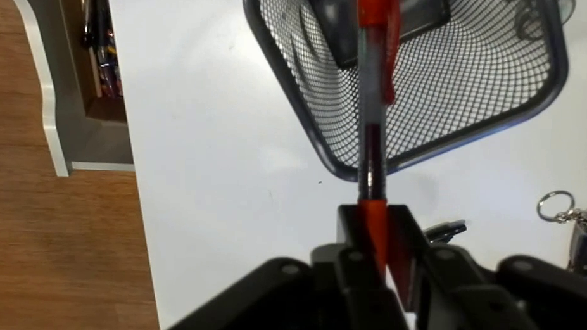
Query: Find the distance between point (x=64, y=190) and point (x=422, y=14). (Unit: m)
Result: approximately 1.210 m
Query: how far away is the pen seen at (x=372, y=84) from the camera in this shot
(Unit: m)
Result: approximately 0.165 m
